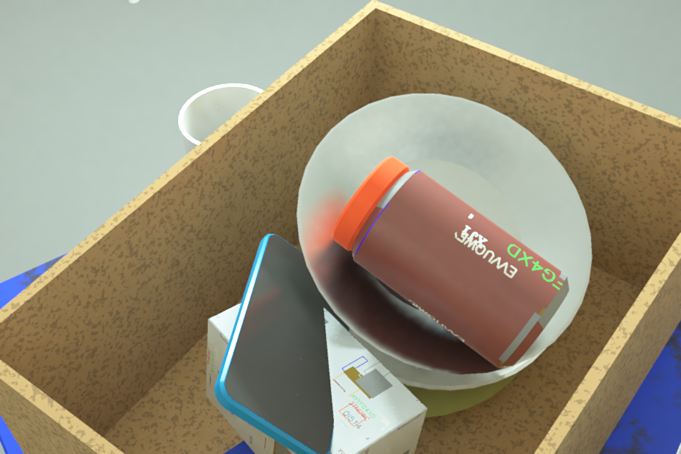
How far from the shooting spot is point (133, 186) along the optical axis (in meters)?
1.874

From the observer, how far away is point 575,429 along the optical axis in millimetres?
477

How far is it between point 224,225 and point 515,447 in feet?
0.854

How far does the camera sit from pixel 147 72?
2.126 metres

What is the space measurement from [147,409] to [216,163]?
191 millimetres

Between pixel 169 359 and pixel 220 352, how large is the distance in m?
0.136

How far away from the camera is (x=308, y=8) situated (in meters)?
2.272

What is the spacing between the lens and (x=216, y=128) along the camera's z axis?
769 millimetres

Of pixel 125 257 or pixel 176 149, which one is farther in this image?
pixel 176 149

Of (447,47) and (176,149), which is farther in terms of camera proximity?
(176,149)

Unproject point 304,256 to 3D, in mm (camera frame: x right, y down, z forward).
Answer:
(-22, 18, 570)

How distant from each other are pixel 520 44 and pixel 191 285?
1634 millimetres

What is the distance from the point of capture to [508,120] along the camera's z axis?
0.644 m

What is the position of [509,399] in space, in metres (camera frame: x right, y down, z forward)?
(0.123, 0.125, 0.662)

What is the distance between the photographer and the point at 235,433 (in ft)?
2.142

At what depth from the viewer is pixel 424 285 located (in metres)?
0.532

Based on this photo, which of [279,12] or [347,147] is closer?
[347,147]
